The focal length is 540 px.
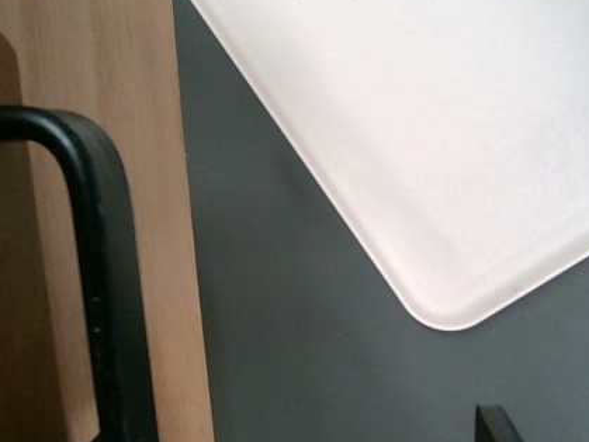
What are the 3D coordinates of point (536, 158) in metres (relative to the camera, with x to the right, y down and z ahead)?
(0.156, -0.041, 0.338)

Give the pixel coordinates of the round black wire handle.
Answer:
(106, 314)

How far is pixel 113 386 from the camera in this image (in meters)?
0.113

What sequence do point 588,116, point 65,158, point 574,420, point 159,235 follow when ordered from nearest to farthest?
point 65,158, point 159,235, point 588,116, point 574,420

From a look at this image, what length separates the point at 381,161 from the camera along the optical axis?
365mm

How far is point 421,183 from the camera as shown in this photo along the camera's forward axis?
36.0 cm

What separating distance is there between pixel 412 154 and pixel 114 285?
10.90 inches

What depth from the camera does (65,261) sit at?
0.158 metres

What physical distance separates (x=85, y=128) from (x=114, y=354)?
0.048 metres

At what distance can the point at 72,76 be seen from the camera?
0.562ft

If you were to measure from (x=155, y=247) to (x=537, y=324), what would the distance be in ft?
0.876

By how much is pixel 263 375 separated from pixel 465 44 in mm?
277

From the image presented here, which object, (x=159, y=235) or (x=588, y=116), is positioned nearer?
(x=159, y=235)

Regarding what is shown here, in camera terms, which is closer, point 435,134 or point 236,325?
point 435,134

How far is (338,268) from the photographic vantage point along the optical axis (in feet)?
1.265

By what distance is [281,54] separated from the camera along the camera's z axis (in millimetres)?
374

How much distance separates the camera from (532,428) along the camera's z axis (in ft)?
1.188

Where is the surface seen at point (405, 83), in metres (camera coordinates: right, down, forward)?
(0.074, -0.091, 0.354)
